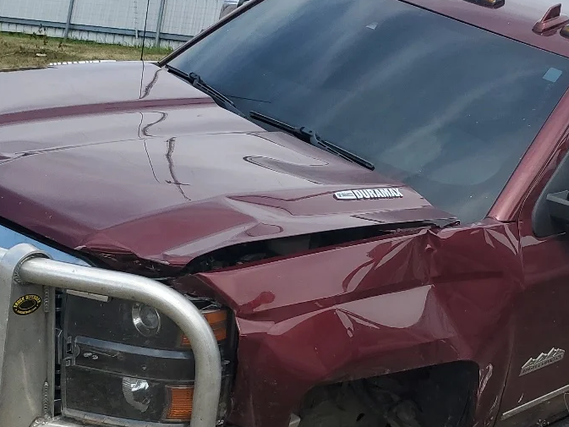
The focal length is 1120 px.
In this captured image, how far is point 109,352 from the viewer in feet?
9.55

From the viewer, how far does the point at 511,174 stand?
370 cm

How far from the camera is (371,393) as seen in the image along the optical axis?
366 centimetres

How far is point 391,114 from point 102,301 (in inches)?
60.2

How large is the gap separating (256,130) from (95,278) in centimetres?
140

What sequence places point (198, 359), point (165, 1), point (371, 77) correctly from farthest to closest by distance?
point (165, 1), point (371, 77), point (198, 359)

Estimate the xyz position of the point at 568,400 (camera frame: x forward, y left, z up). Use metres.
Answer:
(4.17, -1.09, -0.71)

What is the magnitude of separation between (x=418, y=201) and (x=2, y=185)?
1.25 m

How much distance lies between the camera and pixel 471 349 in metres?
3.49

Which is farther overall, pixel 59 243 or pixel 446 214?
pixel 446 214

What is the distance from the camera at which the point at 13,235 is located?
9.99 ft

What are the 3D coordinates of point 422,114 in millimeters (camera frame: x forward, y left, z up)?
(3997, -492, 351)

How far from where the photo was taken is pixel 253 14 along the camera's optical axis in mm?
5006

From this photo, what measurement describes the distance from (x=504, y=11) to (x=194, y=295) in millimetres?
2081

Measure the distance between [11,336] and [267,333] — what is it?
0.64m

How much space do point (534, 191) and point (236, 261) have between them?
1.23 meters

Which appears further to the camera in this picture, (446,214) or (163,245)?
(446,214)

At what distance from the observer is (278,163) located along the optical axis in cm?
359

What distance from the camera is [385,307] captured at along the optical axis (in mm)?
3206

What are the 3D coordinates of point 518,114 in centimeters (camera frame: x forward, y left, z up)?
(389, -82, 35)

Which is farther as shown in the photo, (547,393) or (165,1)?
(165,1)

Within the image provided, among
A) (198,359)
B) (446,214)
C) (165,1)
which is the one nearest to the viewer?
(198,359)

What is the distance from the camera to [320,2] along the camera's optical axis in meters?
4.80
